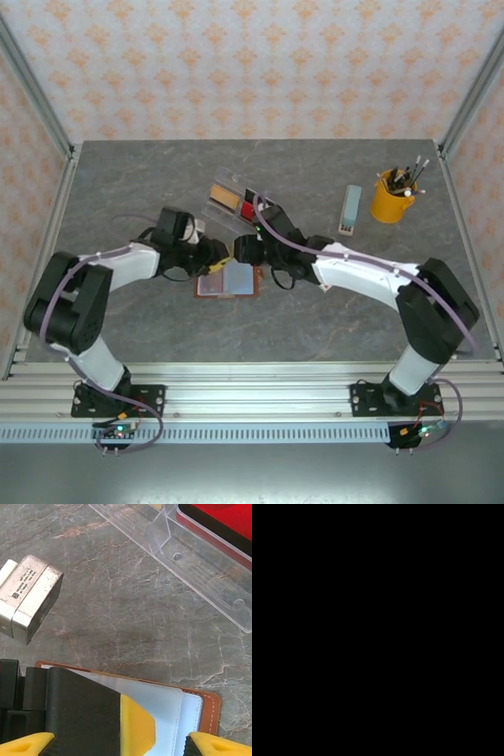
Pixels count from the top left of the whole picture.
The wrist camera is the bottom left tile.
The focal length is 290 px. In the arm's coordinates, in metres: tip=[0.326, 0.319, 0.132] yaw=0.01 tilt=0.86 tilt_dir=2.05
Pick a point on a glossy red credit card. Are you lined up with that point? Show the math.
Glossy red credit card: at (242, 506)
Spot straight below the gripper: (199, 733)
Error right in the image ≈ 0.045 m
Error up in the image ≈ 0.121 m
Image right, in the arm's axes = (cos(yaw), sin(yaw)) = (cos(0.01), sin(0.01)) = (1.000, 0.010)
Image up, in the arm's axes = (-sin(yaw), cos(yaw)) = (-0.010, 1.000)
Move = error right * image right + error up * image up = 0.045 * (1.000, 0.010) + 0.121 * (-0.010, 1.000) = (0.044, 0.121) m
Target = tip + move = (0.326, 0.319) + (0.044, 0.121) = (0.370, 0.440) m
Distance to move = sqrt(0.044^2 + 0.121^2) = 0.129 m
Lined up (within 0.02 m)? 0.129 >= 0.02, so no
